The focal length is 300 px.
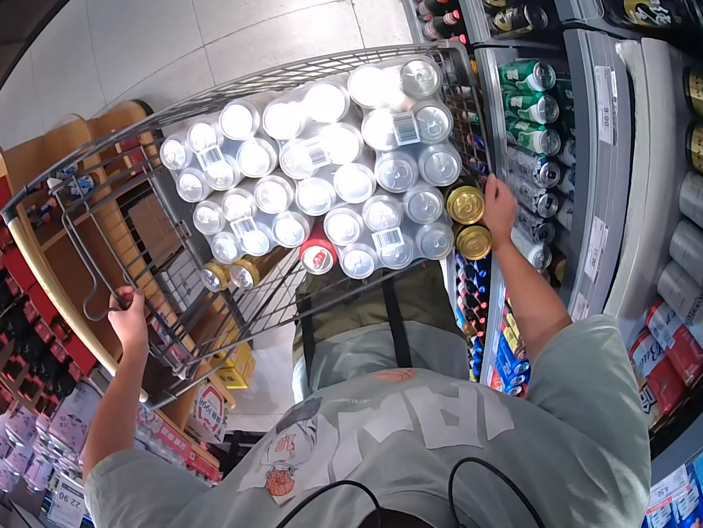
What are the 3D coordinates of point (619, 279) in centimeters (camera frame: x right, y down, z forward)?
(47.0, 2.2, 37.1)

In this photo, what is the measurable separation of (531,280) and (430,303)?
0.26 meters

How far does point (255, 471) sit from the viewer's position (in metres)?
0.23

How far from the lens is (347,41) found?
91.2 cm

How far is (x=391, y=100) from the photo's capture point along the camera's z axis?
359 mm

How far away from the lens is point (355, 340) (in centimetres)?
60.4

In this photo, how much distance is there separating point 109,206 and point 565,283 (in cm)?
128.2

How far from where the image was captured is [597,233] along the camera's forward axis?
337mm

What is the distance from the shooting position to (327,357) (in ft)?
1.95

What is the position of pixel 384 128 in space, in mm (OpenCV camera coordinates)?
(47, -186, 382)

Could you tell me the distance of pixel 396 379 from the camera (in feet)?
1.23

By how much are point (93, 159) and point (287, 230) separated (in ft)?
2.70

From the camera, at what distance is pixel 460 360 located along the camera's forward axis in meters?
0.54

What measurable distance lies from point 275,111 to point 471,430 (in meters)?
0.44

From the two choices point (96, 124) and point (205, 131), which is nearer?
point (205, 131)

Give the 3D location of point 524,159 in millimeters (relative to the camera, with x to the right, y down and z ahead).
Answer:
(370, -224, 541)

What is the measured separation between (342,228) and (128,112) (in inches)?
44.14

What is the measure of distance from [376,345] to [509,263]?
0.29 m

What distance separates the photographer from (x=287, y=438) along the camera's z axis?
0.27 meters
